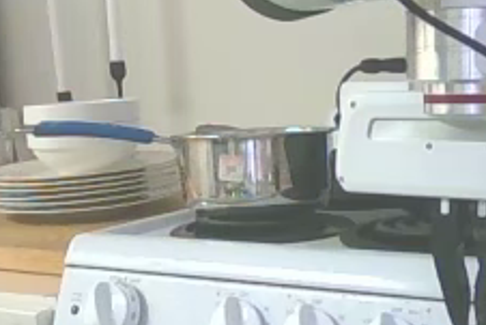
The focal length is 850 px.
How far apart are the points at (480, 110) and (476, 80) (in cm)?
2.4
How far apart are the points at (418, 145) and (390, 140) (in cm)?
2.2
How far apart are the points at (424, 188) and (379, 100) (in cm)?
7.0
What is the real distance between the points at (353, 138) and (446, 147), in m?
0.073
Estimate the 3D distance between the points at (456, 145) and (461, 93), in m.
0.038
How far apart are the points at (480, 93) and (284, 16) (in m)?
0.145
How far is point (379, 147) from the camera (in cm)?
60.1
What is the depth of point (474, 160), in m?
0.562
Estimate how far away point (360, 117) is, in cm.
60.7
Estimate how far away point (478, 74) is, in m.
0.533
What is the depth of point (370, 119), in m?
0.605
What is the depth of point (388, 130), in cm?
59.9
